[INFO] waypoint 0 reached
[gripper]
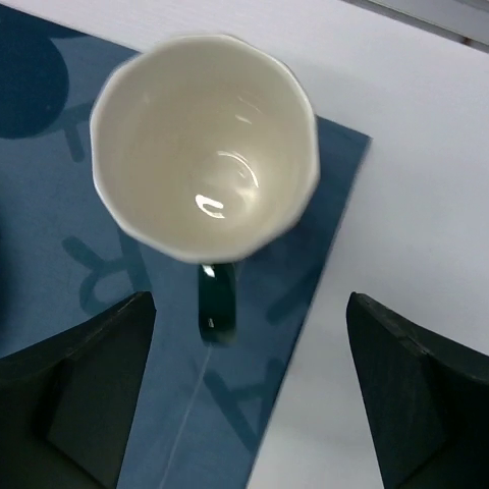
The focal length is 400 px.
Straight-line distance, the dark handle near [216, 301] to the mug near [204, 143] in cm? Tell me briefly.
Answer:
I get 6.4 cm.
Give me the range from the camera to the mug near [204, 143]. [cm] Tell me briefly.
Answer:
Approximately 16.4 cm.
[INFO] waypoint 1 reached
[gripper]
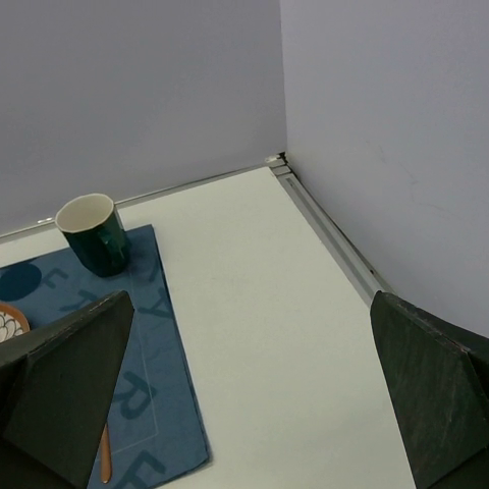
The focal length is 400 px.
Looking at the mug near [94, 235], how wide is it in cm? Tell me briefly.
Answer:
I'd estimate 7.8 cm.
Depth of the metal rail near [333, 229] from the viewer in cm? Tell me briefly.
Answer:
Somewhere near 66.7 cm.
